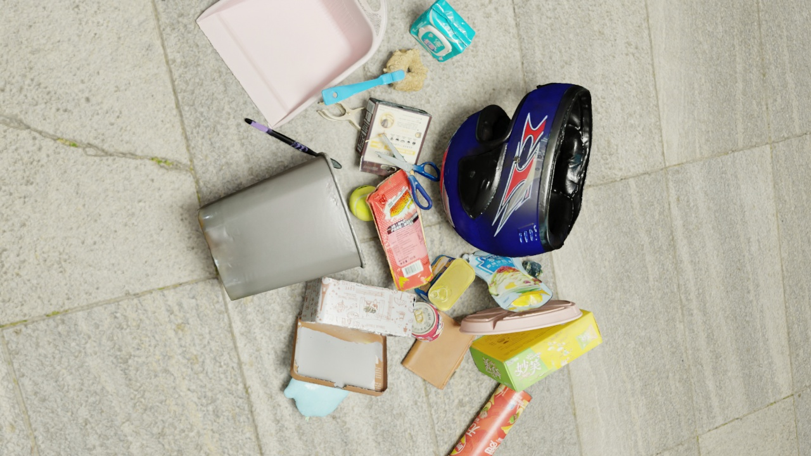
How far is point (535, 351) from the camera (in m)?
1.115
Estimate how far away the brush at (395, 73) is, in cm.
101.6
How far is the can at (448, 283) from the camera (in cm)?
111.3
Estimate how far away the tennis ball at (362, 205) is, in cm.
105.9
